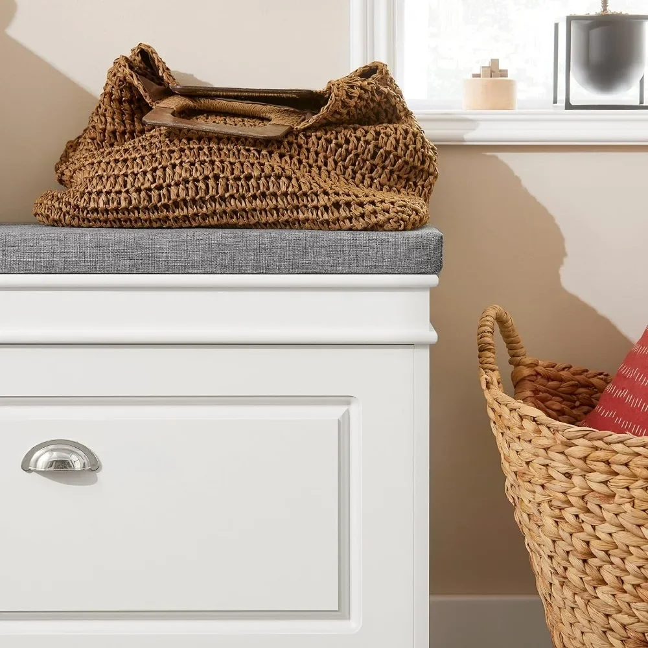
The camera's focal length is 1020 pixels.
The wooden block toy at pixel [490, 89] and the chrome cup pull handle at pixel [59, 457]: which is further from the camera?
The wooden block toy is further away.

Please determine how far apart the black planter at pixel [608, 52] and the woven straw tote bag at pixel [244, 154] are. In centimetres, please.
Approximately 60.7 cm.

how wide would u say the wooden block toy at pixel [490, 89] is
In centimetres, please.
It's about 7.7 cm across.

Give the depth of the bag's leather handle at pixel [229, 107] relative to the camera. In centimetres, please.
The camera is 124.9 cm from the bag's leather handle at pixel [229, 107].

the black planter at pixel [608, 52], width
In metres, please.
It's about 0.121 m across.

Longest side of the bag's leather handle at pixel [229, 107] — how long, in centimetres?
19.3 cm.

